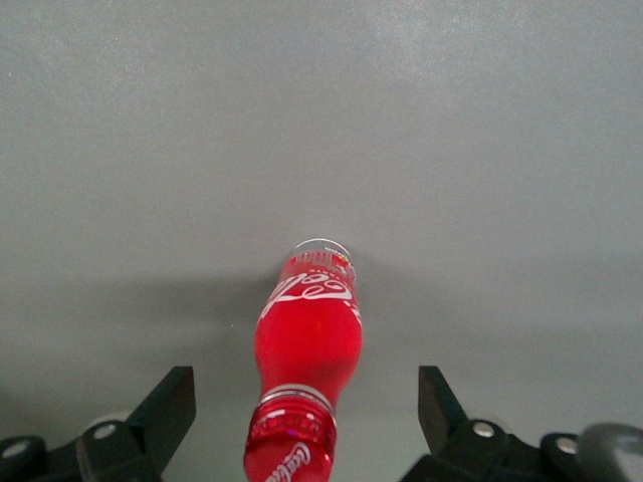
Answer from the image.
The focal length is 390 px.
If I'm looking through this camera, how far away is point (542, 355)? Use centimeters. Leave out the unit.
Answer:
30.6
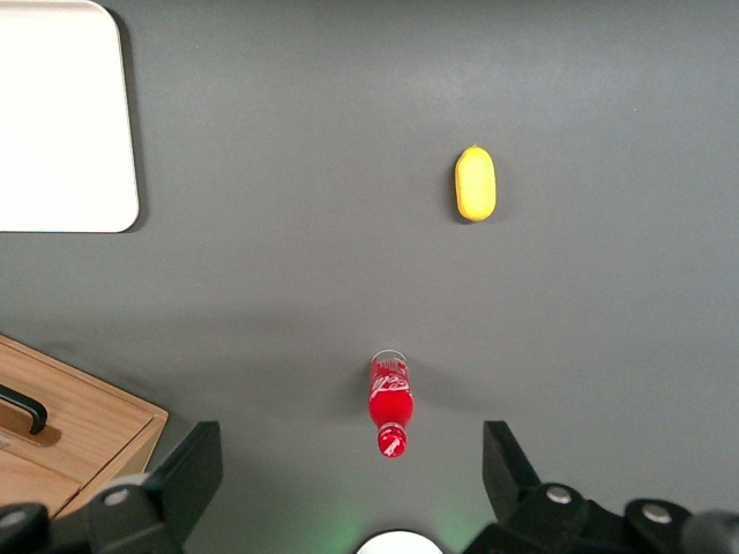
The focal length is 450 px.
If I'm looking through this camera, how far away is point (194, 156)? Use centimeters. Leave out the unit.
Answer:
55.6
